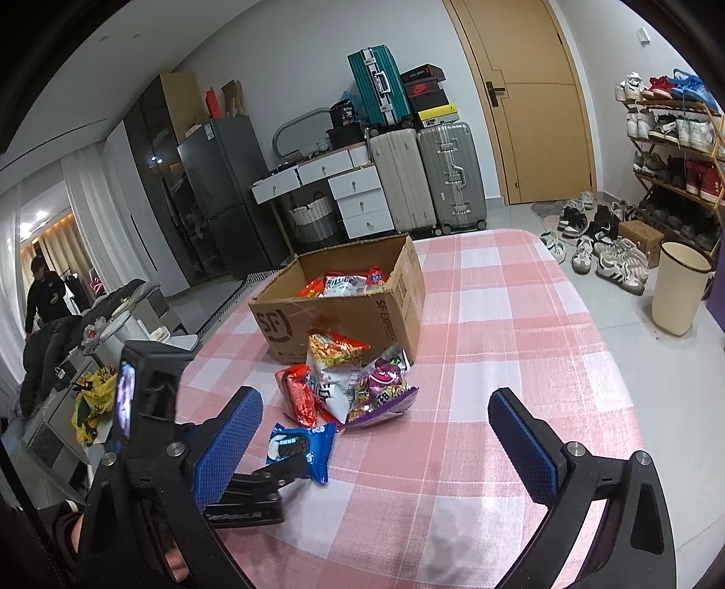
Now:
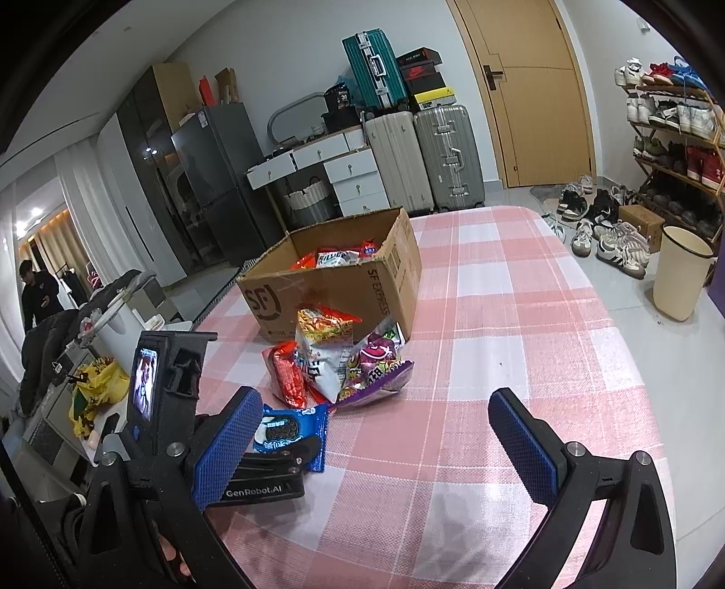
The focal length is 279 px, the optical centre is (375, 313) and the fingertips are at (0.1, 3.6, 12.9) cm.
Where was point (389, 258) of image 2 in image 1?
[396, 289]
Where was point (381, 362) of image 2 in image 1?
[388, 387]
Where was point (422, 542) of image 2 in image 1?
[424, 549]
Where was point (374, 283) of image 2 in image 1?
[381, 313]
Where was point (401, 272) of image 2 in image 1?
[407, 300]
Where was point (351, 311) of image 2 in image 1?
[360, 337]
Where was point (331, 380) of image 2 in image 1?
[340, 402]
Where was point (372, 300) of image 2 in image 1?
[380, 327]
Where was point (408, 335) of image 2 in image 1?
[412, 359]
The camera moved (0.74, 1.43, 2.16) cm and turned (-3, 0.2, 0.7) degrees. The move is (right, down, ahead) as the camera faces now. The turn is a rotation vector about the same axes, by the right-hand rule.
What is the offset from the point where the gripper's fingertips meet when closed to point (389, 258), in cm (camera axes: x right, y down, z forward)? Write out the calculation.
In image 1: (396, 289)
Lens distortion: small
Without the rotation = (396, 289) rotated by (3, -0.2, -0.7) degrees = (395, 274)
Shift in y = 274 − 258 = 16 px
Pixels from centre = 274 − 313 = -39 px
Depth = (focal length × move down − pixels from centre × move ahead) ÷ shift = (279 × 1.43 − (-39) × 2.16) ÷ 16 = (398.97 − (-84.24)) ÷ 16 = 483.21 ÷ 16 = 30.2 cm
Right of the camera ≈ 1.6 cm
Down from the camera ≈ -6.1 cm
From the fingertips = (right, down, depth) − fingertips = (1.6, -6.1, 30.2) − (0.1, 3.6, 12.9) = (1.5, -9.7, 17.3) cm
Between the fingers? no
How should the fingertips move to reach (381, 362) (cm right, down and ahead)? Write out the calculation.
In image 1: (388, 387)
Lens distortion: small
Without the rotation = (388, 387) rotated by (3, -0.2, -0.7) degrees = (388, 371)
Shift in y = 371 − 362 = 9 px, too small to triangulate
Depth ≈ 25.5 cm
Right of the camera = (x − centre x) × depth ÷ focal length = (381 − 375) × 25.5 ÷ 279 = 0.5 cm
Down from the camera = (y − centre y) × depth ÷ focal length = (362 − 313) × 25.5 ÷ 279 = 4.5 cm
From the fingertips = (right, down, depth) − fingertips = (0.5, 4.5, 25.5) − (0.1, 3.6, 12.9) = (0.4, 0.9, 12.6) cm
Between the fingers? no
